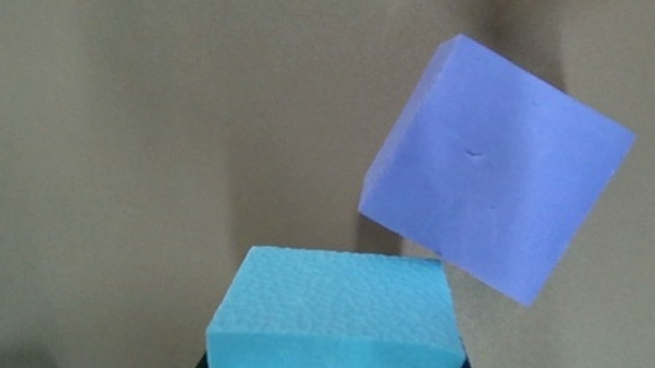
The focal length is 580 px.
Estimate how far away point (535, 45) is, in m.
0.223
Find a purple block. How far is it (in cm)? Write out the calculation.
Location: (492, 168)
Endpoints: (442, 257), (543, 81)
Size in the image = √((543 − 442)² + (257 − 81)²) = 203 px
Actual size ≈ 5.9 cm
Distance = focal length × actual size / size in the image = 580 × 5.9 / 203 = 16.9 cm
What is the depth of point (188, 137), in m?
0.230
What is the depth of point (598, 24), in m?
0.221
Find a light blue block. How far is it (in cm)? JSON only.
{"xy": [334, 346], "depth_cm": 13.1}
